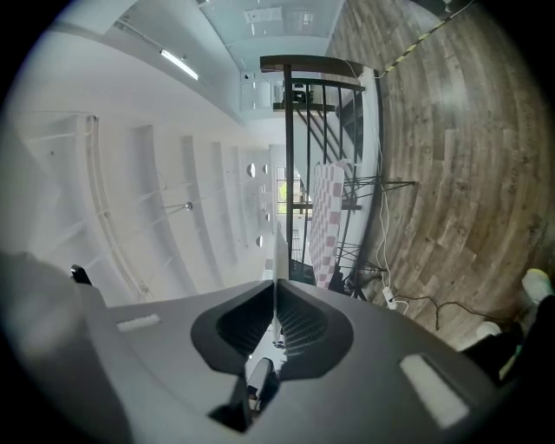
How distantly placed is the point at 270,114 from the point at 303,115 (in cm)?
142.3

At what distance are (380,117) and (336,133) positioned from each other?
1.627 metres

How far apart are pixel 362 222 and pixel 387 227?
14.02 inches

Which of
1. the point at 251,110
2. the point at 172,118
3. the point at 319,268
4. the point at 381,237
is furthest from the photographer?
the point at 251,110

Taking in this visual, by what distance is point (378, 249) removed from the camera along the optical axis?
132.0 cm

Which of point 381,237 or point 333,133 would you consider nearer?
point 381,237

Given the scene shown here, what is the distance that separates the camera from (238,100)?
10.699 ft

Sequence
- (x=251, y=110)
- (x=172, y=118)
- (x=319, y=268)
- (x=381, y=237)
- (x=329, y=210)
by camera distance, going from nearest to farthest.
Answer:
(x=329, y=210), (x=319, y=268), (x=381, y=237), (x=172, y=118), (x=251, y=110)

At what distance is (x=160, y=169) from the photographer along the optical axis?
2324mm

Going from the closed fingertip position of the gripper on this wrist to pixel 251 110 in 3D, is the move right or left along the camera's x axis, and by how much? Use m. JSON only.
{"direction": "left", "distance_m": 0.806}

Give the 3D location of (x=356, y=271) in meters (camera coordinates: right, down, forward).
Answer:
(1.041, 0.711, 1.542)

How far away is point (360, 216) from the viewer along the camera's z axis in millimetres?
1584

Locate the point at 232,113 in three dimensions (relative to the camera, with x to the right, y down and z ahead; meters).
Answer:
(-1.069, -2.460, 2.499)

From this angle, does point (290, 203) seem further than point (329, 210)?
Yes

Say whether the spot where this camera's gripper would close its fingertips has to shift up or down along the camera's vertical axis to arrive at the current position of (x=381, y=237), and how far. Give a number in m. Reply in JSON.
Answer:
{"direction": "down", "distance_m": 0.160}

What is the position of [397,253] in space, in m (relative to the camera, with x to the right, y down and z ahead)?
(1.162, 0.343, 1.010)

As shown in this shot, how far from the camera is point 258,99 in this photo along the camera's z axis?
10.647ft

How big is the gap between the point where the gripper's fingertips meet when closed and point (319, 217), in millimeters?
1136

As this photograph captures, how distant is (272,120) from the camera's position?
339.9 cm

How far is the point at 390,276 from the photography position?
1.070m

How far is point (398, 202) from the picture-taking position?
1.014 m

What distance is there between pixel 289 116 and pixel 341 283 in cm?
194.4

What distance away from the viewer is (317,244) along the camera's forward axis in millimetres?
1234

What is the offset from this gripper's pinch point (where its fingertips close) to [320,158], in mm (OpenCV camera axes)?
(924, -1386, 2583)

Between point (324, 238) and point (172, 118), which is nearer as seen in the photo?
point (324, 238)

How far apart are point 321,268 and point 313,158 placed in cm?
244.6

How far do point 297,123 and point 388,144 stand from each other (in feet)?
6.932
